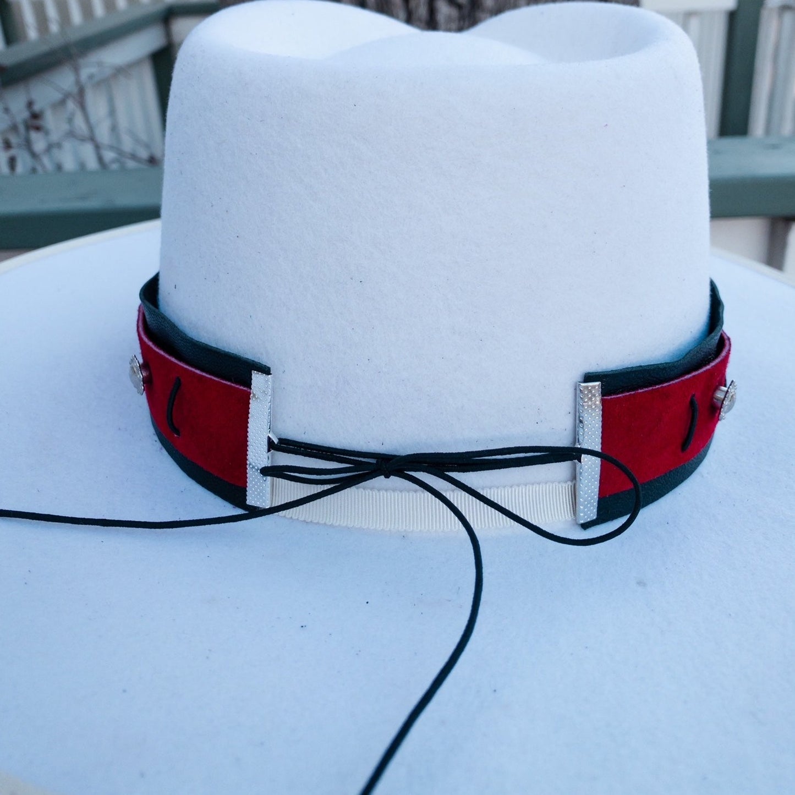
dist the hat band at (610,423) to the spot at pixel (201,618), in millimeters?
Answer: About 123mm.
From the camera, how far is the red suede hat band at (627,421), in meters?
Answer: About 0.349m.
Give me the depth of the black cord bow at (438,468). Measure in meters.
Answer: About 0.344m.
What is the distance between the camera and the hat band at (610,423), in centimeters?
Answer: About 34.7cm.
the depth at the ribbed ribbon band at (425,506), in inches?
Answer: About 14.0in.
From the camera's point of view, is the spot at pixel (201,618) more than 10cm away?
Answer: Yes.
